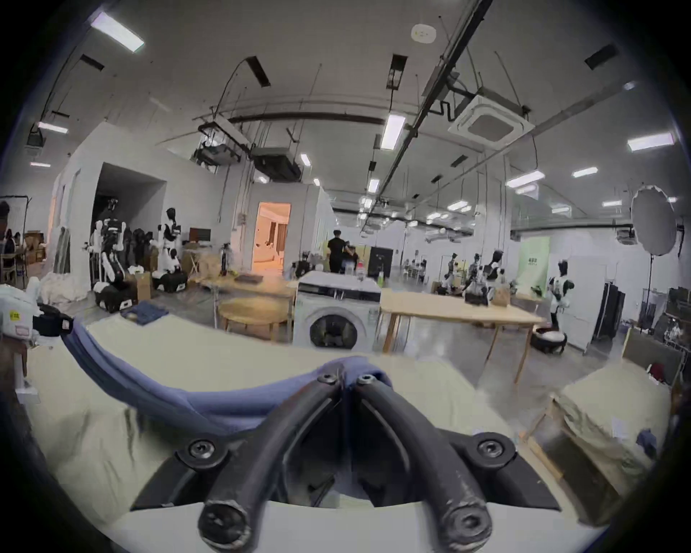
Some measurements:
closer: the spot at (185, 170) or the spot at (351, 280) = the spot at (351, 280)
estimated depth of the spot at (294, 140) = 627 cm
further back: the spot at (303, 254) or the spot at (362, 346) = the spot at (303, 254)
